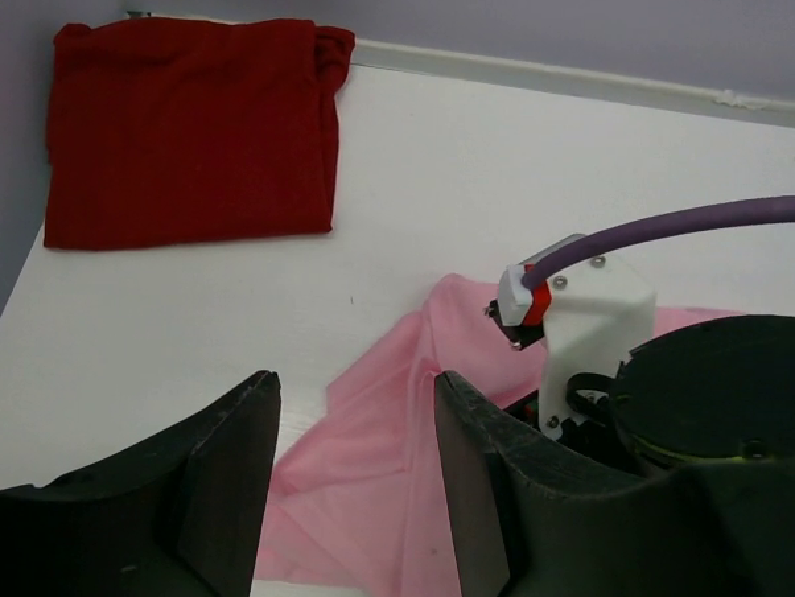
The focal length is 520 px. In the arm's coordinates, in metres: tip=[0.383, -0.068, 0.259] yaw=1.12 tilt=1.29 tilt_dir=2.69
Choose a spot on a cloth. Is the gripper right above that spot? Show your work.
Cloth: at (192, 130)
Where the gripper would land: (365, 476)
Offset right in the image ~ -0.151 m
Offset up in the image ~ 0.282 m
Image right, in the arm's axes = (cos(yaw), sin(yaw)) = (cos(1.12), sin(1.12)) = (0.436, 0.900)
Image up, in the arm's axes = (-sin(yaw), cos(yaw)) = (-0.900, 0.436)
Move = offset right * image right + offset up * image up = -0.151 * (0.436, 0.900) + 0.282 * (-0.900, 0.436) = (-0.320, -0.013) m
New position = tip + move = (0.383, -0.068) + (-0.320, -0.013) = (0.063, -0.081) m
Length of the move = sqrt((-0.320)**2 + (-0.013)**2) = 0.320 m
Lined up (within 0.02 m)? 0.320 >= 0.02, so no
